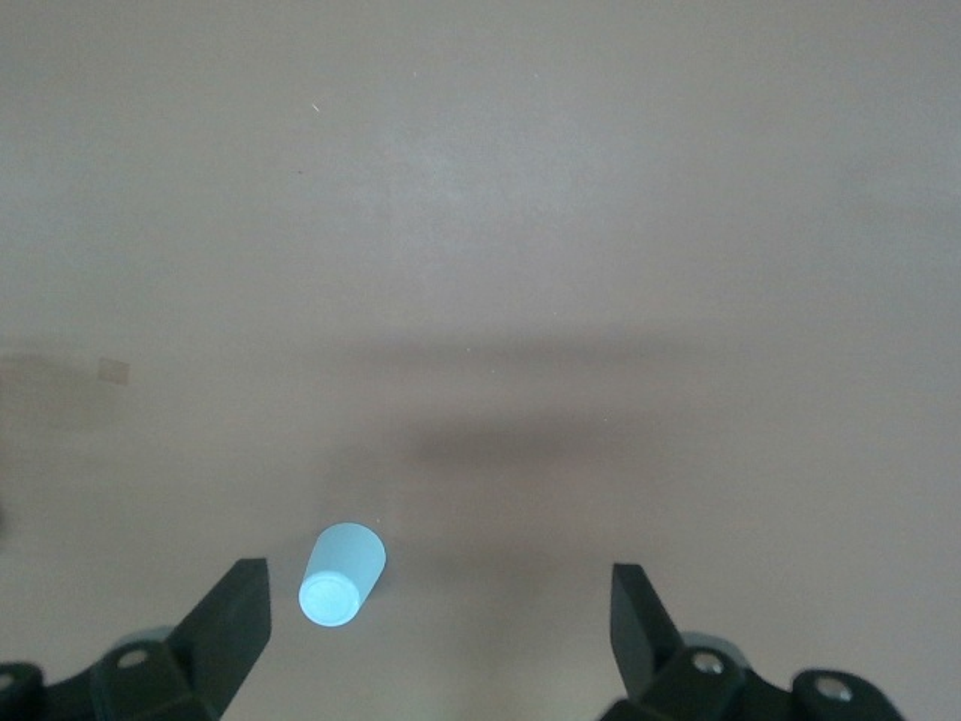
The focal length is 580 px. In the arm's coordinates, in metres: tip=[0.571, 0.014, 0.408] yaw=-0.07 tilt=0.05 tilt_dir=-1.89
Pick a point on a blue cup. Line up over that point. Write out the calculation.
Blue cup: at (343, 576)
Going straight down, the gripper lands at: (474, 355)
Gap right in the picture ~ -0.122 m
Gap up in the picture ~ -0.191 m
Picture right, in the arm's axes = (cos(yaw), sin(yaw)) = (cos(-0.07), sin(-0.07)) = (0.998, -0.070)
Picture up, in the arm's axes = (-sin(yaw), cos(yaw)) = (0.070, 0.998)
Move = gap right * picture right + gap up * picture up = -0.122 * (0.998, -0.070) + (-0.191) * (0.070, 0.998) = (-0.135, -0.182) m
Target = tip + move = (0.571, 0.014) + (-0.135, -0.182) = (0.436, -0.168) m
Distance to move = sqrt((-0.135)**2 + (-0.182)**2) = 0.227 m
Lined up before moving (within 0.02 m)? 0.227 >= 0.02, so no
